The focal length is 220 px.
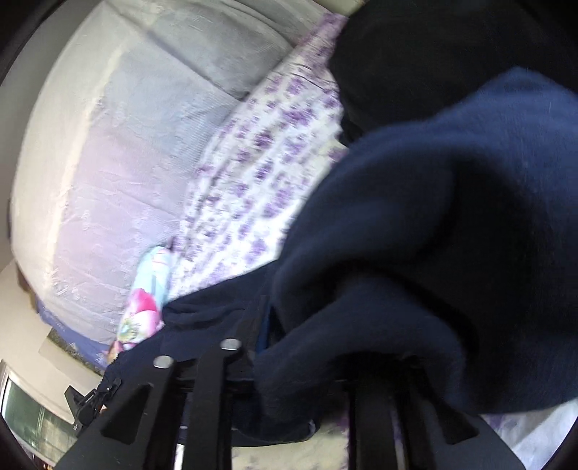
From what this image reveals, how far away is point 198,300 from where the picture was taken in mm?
261

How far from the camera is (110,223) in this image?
2.125 feet

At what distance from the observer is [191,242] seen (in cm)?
63.4

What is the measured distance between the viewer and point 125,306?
0.852 m

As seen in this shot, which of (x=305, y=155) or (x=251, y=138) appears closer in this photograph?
(x=305, y=155)

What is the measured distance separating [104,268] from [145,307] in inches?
17.39

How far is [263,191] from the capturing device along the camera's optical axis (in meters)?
0.428

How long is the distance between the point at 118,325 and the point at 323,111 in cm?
132.3

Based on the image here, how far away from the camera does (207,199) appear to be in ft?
1.949

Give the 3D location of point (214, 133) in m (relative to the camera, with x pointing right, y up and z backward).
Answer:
(-0.227, 0.333, -0.577)

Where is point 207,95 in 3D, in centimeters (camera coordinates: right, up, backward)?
(-23.7, 43.0, -50.0)

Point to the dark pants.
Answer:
(415, 224)

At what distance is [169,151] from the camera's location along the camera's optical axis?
1.886 ft

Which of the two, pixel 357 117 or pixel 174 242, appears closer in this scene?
pixel 357 117

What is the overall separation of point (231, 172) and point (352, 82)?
435 millimetres

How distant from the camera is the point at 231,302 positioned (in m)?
0.226

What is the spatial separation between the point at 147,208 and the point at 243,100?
19.27 inches

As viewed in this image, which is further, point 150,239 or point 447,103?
point 150,239
